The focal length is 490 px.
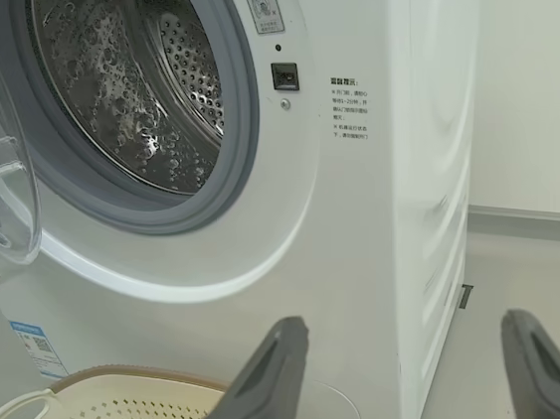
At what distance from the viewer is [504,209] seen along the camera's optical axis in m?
1.01

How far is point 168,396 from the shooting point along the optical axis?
2.040 feet

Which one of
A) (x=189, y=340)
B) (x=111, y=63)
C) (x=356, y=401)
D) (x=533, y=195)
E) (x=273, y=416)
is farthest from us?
(x=533, y=195)

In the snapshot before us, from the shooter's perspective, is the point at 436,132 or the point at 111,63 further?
the point at 111,63

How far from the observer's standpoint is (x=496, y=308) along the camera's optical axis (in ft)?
2.68

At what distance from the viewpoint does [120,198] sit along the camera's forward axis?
1.995ft

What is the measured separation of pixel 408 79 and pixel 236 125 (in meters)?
0.15

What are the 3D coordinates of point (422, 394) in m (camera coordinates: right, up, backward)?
(0.179, -0.240, -0.603)

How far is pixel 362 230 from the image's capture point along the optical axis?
0.44m

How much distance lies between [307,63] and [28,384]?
713mm

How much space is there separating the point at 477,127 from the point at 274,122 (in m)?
0.65

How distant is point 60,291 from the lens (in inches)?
27.11

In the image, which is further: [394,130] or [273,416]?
[394,130]

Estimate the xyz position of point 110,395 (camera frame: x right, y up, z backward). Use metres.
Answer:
(-0.200, -0.227, -0.645)

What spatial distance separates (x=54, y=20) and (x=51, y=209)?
0.687ft

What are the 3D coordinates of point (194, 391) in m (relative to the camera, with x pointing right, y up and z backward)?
(-0.098, -0.213, -0.600)

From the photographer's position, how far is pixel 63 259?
65.8cm

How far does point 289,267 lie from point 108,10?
1.435 ft

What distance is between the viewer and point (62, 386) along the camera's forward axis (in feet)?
2.05

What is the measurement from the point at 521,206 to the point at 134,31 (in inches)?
30.14

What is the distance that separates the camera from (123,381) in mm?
637

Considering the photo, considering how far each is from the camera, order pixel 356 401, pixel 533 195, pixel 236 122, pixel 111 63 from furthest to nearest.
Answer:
pixel 533 195 > pixel 111 63 > pixel 356 401 > pixel 236 122

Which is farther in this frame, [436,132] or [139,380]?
[139,380]
